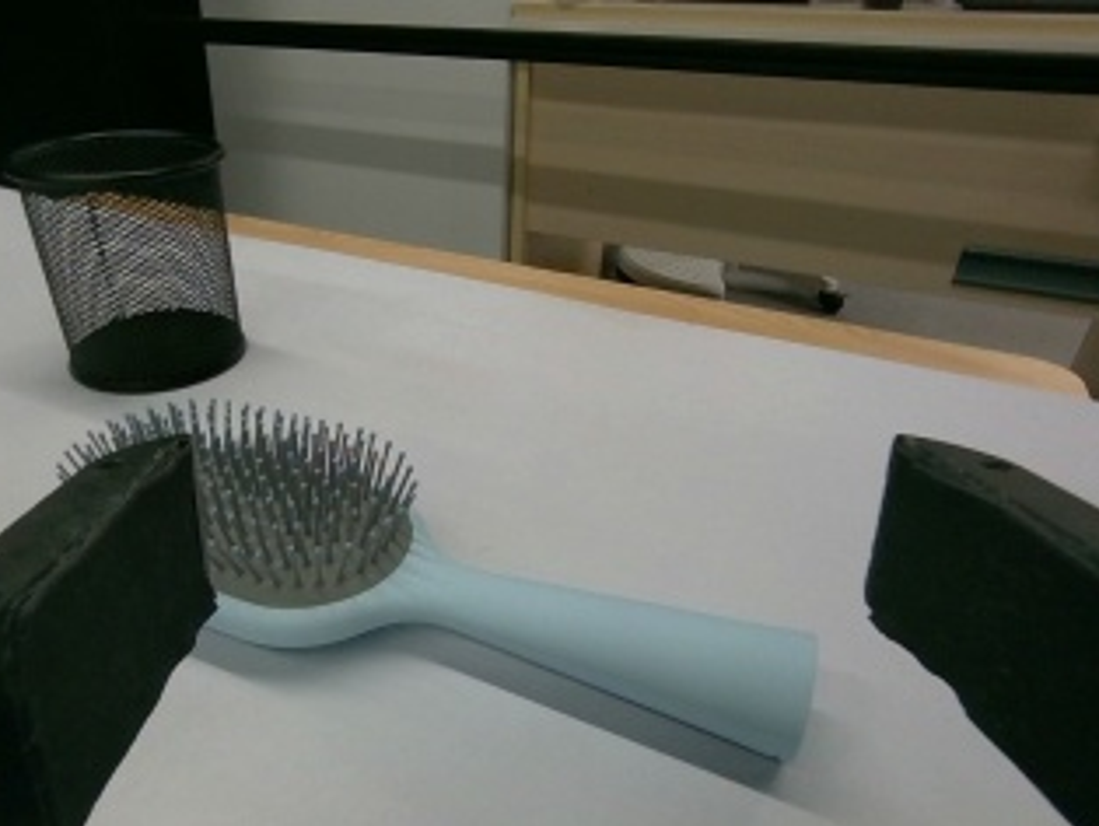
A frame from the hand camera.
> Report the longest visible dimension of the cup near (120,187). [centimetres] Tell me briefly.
I'd put the cup near (120,187) at 12.2 cm.
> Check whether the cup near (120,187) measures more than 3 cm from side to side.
Yes
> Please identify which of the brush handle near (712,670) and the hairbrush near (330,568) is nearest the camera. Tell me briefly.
Should be the brush handle.
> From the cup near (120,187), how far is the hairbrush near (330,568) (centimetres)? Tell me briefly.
Around 18.7 cm.
